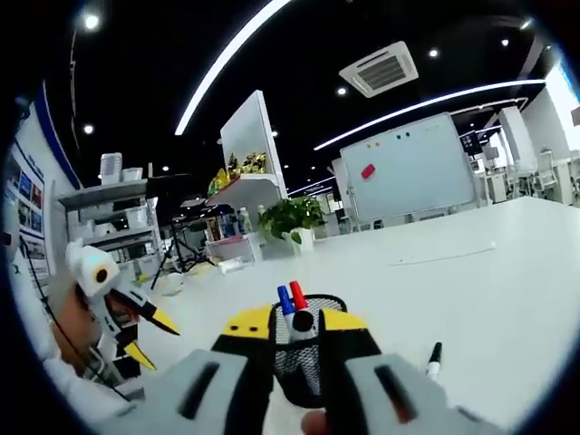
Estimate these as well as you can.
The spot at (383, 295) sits 31.4 centimeters from the camera.
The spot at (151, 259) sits 167.8 centimeters from the camera.
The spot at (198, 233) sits 692.6 centimeters from the camera.
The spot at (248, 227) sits 121.4 centimeters from the camera.
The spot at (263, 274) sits 73.1 centimeters from the camera.
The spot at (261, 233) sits 112.3 centimeters from the camera.
